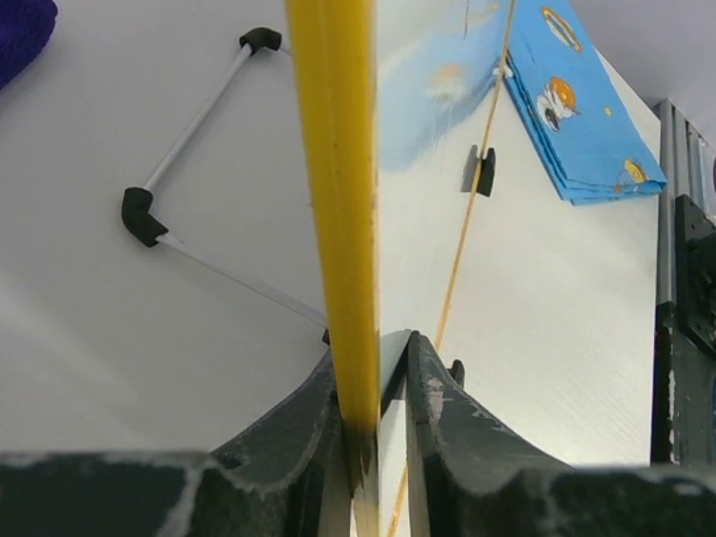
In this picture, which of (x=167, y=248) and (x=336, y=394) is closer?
(x=336, y=394)

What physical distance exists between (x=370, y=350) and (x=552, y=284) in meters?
0.334

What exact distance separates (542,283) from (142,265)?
0.264 m

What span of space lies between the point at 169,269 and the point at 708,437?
41.4 centimetres

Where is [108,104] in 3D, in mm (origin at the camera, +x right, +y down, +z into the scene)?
(-109, -72, 255)

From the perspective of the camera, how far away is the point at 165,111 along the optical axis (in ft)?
0.885

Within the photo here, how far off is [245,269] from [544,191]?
278mm

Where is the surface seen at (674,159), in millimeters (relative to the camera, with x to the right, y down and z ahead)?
(370, -127, 645)

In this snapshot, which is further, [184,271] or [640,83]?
[640,83]

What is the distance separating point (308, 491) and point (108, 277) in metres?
0.189

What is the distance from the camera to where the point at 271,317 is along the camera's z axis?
10.02 inches

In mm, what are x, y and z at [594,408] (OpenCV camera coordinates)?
(154, 91, 360)

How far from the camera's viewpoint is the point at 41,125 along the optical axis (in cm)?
23.4

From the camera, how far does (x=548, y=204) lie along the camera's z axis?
1.434 feet

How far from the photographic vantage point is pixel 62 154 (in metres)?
0.233

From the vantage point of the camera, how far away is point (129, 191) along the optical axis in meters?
0.236

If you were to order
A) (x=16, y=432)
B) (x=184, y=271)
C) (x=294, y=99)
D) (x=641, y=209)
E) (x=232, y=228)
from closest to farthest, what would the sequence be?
(x=16, y=432) → (x=184, y=271) → (x=232, y=228) → (x=294, y=99) → (x=641, y=209)

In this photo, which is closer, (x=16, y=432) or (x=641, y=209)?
(x=16, y=432)

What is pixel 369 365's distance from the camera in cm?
9.0

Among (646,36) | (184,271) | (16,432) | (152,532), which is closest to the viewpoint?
(152,532)

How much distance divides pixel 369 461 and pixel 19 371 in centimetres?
14.2

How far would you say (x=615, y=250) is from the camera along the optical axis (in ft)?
1.544

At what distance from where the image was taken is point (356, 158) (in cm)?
6.4
